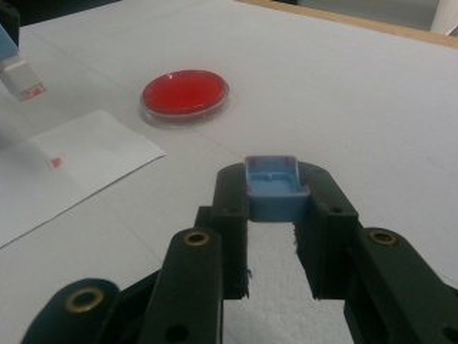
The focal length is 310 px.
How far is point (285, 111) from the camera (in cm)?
27.4
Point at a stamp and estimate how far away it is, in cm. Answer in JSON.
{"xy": [16, 68], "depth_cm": 19.1}
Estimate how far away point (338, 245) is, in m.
0.075
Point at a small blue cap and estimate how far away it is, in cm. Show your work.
Location: (269, 181)
Edge pixels: (246, 189), (308, 189)
Size in pixels = 308 - 246 = 62 px
True size ≈ 1.8 cm
Depth = focal length · true size / size in pixels = 310 · 1.8 / 62 = 9.0 cm
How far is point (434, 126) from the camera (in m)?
0.246
